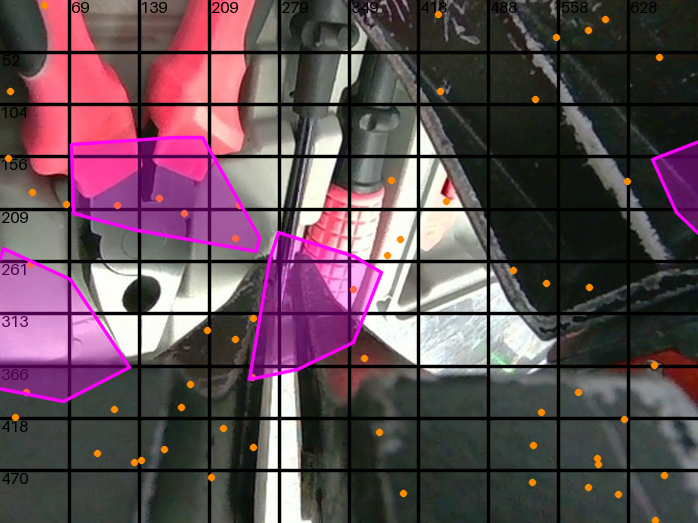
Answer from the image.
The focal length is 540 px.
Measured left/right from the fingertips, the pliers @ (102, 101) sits 3 cm to the left.
